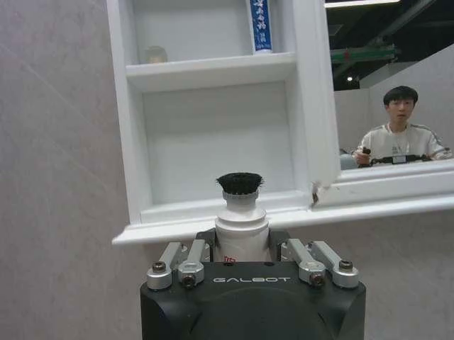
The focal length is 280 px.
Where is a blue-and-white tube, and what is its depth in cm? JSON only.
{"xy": [259, 40], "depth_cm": 47.4}
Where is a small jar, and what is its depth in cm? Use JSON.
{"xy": [154, 53], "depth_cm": 45.5}
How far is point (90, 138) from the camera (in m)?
0.52
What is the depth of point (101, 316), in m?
0.53
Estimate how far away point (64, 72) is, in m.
0.52
